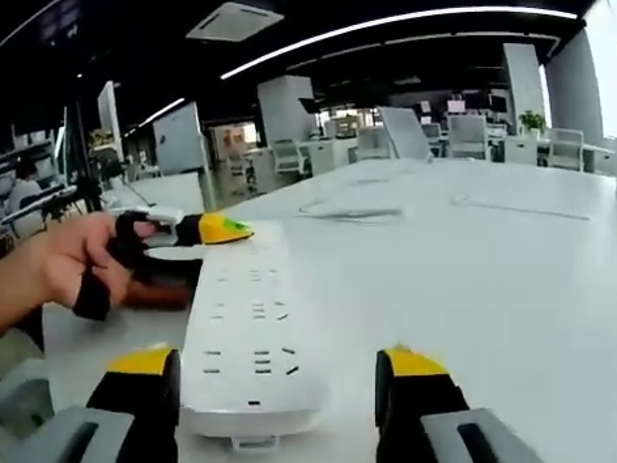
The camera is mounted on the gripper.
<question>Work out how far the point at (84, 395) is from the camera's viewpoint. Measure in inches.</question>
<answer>4.6 inches</answer>
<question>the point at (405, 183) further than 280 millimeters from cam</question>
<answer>yes</answer>
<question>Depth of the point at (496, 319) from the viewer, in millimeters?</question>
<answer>164 millimeters</answer>
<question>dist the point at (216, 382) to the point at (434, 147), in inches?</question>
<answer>206.4 inches</answer>
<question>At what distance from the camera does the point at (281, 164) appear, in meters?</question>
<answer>3.951 meters</answer>
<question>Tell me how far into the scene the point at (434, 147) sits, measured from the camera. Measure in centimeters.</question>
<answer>450.2 centimeters</answer>
